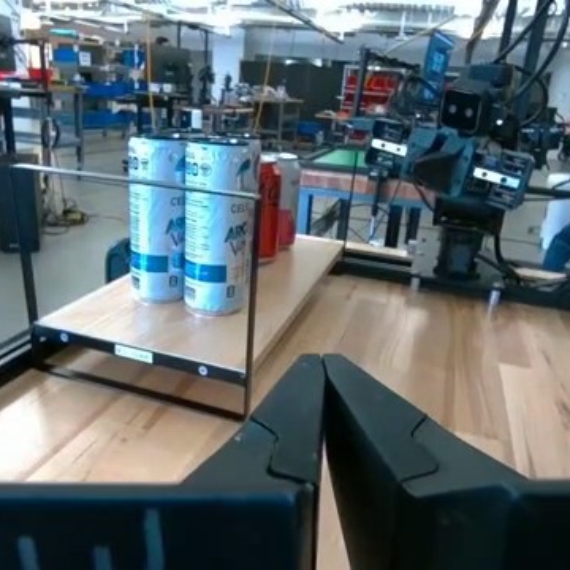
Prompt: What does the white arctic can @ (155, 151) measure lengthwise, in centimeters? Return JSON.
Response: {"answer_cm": 15.3}

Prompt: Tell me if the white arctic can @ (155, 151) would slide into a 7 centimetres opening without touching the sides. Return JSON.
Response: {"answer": true}

